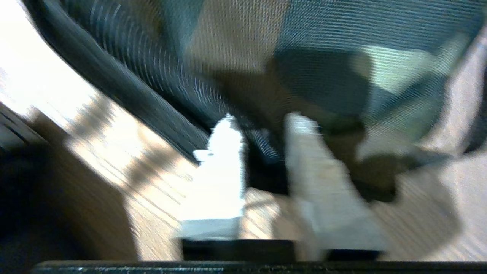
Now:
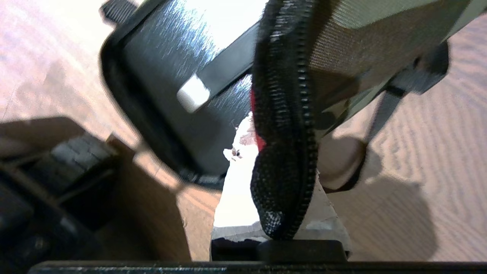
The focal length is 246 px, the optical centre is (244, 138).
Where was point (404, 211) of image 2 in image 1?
[421, 235]
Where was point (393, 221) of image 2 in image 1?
[405, 246]
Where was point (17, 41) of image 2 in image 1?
out of view
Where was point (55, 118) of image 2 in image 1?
out of view
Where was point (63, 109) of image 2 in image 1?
out of view
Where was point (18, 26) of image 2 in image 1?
out of view
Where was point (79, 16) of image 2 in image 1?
out of view
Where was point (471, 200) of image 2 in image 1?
out of view
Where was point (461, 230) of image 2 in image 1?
out of view
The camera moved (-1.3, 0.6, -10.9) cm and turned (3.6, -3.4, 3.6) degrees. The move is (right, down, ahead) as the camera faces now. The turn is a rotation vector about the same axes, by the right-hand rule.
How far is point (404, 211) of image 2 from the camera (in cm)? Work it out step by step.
Same point in image 1: (421, 235)
Lens distortion: small
Without the rotation = (421, 235) rotated by (-3.6, 3.4, -3.6) degrees = (456, 246)
Parallax in x = 456 − 404 = 52 px
Pixels from centre = 456 − 244 = 212 px
Depth = (focal length × move right − pixels from centre × move ahead) ÷ parallax = (246 × (-1.3) − 212 × (-10.9)) ÷ 52 = (-319.8 − (-2310.8)) ÷ 52 = 1991 ÷ 52 = 38.3 cm
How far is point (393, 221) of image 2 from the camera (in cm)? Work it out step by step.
Same point in image 1: (405, 246)
Lens distortion: small
Without the rotation = (405, 246) rotated by (-3.6, 3.4, -3.6) degrees = (440, 259)
Parallax in x = 440 − 393 = 47 px
Pixels from centre = 440 − 244 = 196 px
Depth = (focal length × move right − pixels from centre × move ahead) ÷ parallax = (246 × (-1.3) − 196 × (-10.9)) ÷ 47 = (-319.8 − (-2136.4)) ÷ 47 = 1816.6 ÷ 47 = 38.7 cm
